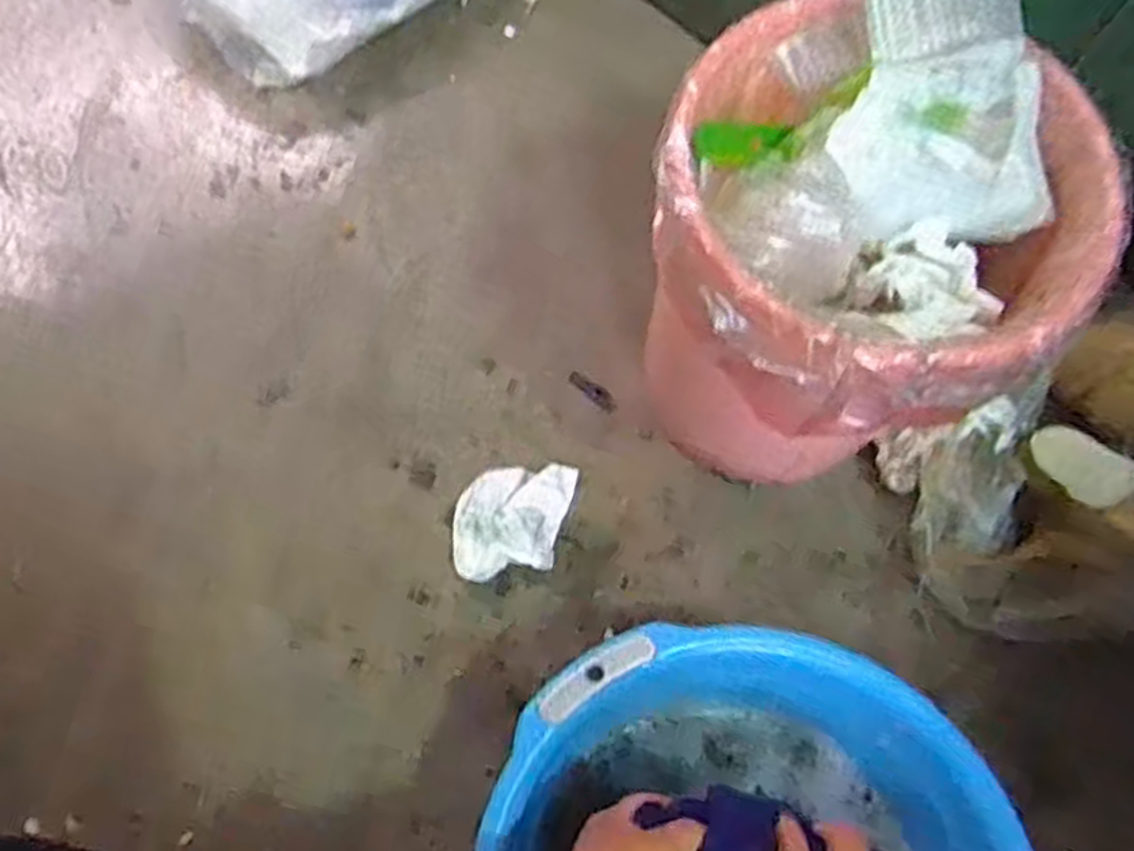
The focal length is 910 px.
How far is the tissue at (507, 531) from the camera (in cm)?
69.2
